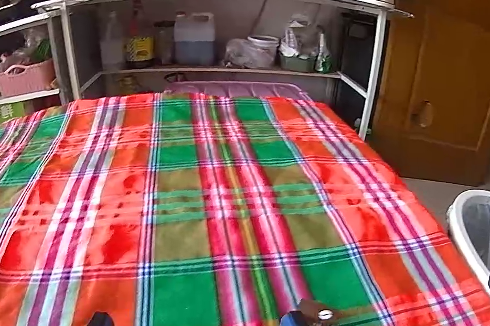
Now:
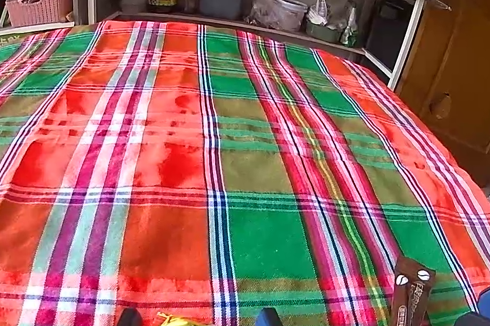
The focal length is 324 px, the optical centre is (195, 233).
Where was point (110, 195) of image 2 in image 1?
[67, 274]
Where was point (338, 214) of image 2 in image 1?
[250, 268]
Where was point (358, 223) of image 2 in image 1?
[269, 274]
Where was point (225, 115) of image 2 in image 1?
[164, 189]
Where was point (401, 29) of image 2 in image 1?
[370, 46]
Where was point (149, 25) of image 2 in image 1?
[111, 101]
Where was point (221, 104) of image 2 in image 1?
[163, 178]
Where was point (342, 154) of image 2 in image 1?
[267, 208]
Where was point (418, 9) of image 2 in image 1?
[382, 23]
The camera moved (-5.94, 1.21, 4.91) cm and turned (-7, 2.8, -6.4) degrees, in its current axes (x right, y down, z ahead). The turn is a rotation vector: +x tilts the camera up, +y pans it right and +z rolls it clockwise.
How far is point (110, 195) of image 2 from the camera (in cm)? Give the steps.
Same point in image 1: (67, 274)
Lens distortion: too large to triangulate
Estimated depth ~ 17.2 cm
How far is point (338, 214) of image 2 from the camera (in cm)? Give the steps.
Same point in image 1: (250, 268)
Lens distortion: too large to triangulate
Estimated depth ~ 18.2 cm
